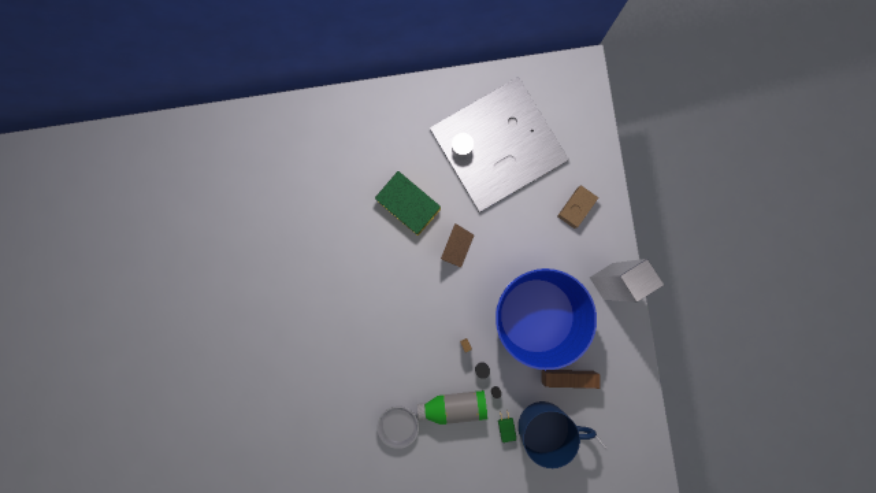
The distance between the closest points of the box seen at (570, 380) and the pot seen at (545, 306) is 1.9 cm.
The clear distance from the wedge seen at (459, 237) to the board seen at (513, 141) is 4.2 cm.
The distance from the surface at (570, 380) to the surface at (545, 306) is 13.9 cm.
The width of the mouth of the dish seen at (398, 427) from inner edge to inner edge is 7.0 cm.
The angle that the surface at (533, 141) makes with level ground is 0 deg.
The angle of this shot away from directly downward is 4 deg.
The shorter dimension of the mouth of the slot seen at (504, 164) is 2.4 cm.
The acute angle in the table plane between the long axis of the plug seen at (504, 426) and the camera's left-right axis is 80 deg.
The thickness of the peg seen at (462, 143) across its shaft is 3.8 cm.
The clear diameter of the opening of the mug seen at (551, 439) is 9.3 cm.
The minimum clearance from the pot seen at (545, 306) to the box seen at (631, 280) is 3.6 cm.
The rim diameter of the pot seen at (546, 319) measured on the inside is 16.2 cm.
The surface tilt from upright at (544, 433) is 90 deg.
